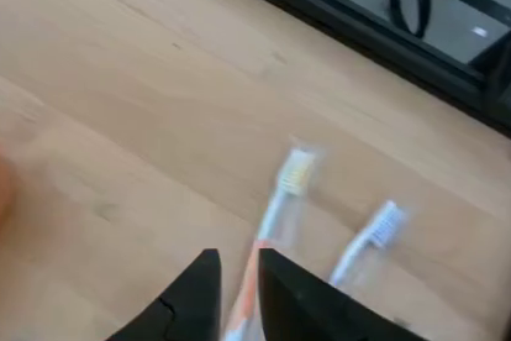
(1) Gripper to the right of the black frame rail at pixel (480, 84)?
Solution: No.
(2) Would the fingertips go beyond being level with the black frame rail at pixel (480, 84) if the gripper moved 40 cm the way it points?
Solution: Yes.
